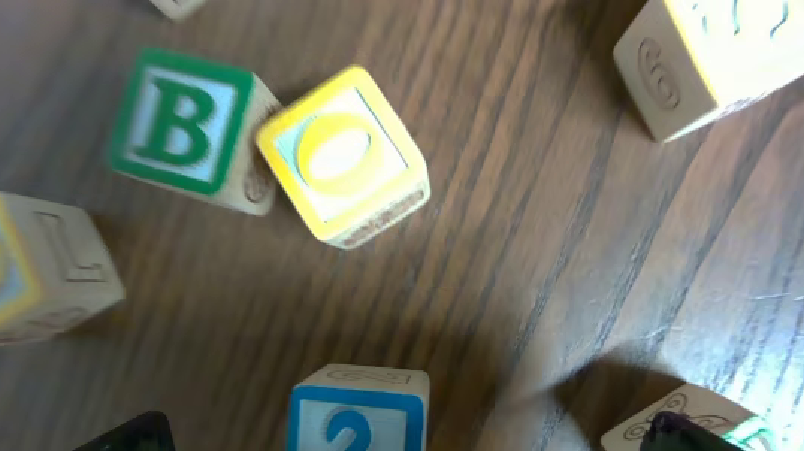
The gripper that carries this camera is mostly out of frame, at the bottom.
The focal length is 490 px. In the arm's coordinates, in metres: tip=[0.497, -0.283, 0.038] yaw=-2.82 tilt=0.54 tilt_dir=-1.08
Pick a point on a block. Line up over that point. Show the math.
Block: pixel (357, 405)
Going straight down, the gripper lands at: (401, 431)
Error right in the image ≈ -0.010 m
Error up in the image ≈ 0.005 m
Image right, in the arm's axes = (cos(yaw), sin(yaw)) = (cos(-2.82), sin(-2.82)) = (-0.949, -0.316)
Image up, in the arm's axes = (-sin(yaw), cos(yaw)) = (0.316, -0.949)
Move = error right · image right + error up · image up = -0.010 · (-0.949, -0.316) + 0.005 · (0.316, -0.949) = (0.011, -0.002) m
Target = tip + move = (0.497, -0.283) + (0.011, -0.002) = (0.508, -0.285) m
Length of the move = √(0.011² + (-0.002)²) = 0.011 m
Lined up already (within 0.02 m)? 0.011 < 0.02, so yes
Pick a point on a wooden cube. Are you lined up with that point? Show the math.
Wooden cube: pixel (709, 53)
Going straight down, the gripper lands at: (401, 431)
Error right in the image ≈ 0.064 m
Error up in the image ≈ 0.081 m
Image right, in the arm's axes = (cos(yaw), sin(yaw)) = (cos(-2.82), sin(-2.82)) = (-0.949, -0.316)
Image up, in the arm's axes = (-sin(yaw), cos(yaw)) = (0.316, -0.949)
Move = error right · image right + error up · image up = 0.064 · (-0.949, -0.316) + 0.081 · (0.316, -0.949) = (-0.035, -0.097) m
Target = tip + move = (0.497, -0.283) + (-0.035, -0.097) = (0.462, -0.380) m
Length of the move = √((-0.035)² + (-0.097)²) = 0.103 m
Lined up (within 0.02 m)? 0.103 ≥ 0.02, so no
